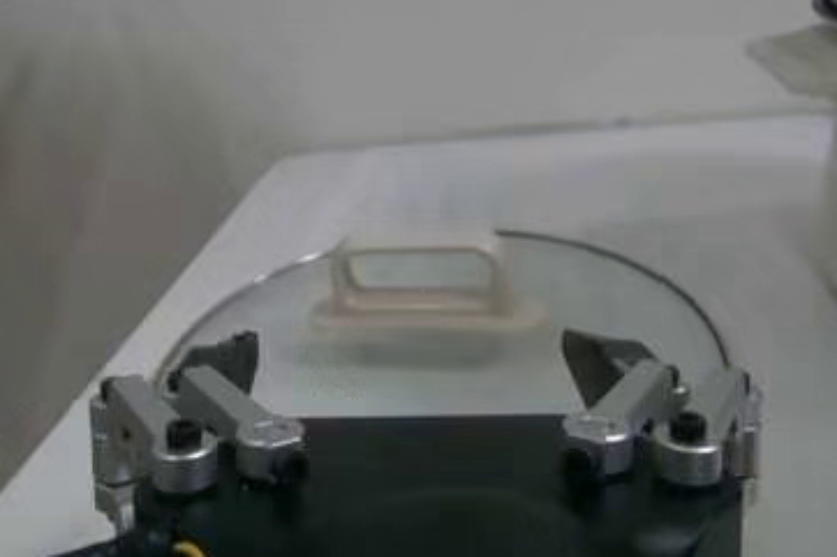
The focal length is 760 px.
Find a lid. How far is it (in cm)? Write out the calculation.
Position in the image: (378, 364)
Endpoints: (192, 330), (705, 318)
Size in the image = sqrt((705 - 192)^2 + (330 - 318)^2) = 513 px
Actual size: about 28.3 cm
Distance = focal length * actual size / size in the image = 760 * 28.3 / 513 = 41.9 cm
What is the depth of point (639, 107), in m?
0.69
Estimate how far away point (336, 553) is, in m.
0.13
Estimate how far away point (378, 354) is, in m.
0.40
